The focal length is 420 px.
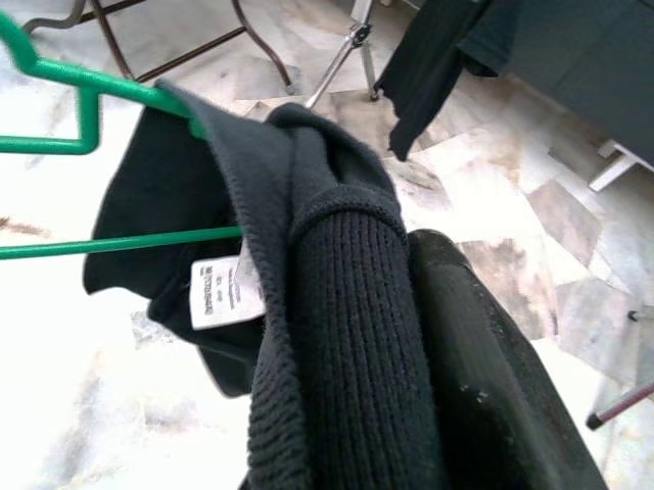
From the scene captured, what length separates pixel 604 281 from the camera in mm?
1212

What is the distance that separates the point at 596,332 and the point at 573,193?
19.81 inches

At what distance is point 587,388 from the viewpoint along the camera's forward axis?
3.318 feet

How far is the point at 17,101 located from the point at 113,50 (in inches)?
11.44

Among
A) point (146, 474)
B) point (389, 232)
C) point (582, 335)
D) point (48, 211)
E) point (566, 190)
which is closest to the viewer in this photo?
point (389, 232)

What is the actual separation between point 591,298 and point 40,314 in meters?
1.35

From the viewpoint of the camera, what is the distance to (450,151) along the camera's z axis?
1320mm

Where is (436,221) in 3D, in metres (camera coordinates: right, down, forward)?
(0.301, -0.048, 1.148)

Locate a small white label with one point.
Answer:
(220, 291)

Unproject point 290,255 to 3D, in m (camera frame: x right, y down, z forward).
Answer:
(-0.007, 0.003, 0.072)

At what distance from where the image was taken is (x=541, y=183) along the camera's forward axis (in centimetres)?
136.4

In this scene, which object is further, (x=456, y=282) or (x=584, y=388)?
(x=584, y=388)

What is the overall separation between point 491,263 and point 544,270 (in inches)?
6.94

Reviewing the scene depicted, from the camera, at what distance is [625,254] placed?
1.30m

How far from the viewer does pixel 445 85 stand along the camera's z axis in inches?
33.52

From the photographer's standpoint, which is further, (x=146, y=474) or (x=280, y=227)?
(x=146, y=474)

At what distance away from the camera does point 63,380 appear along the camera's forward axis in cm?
73.5

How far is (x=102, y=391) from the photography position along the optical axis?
74.1 centimetres
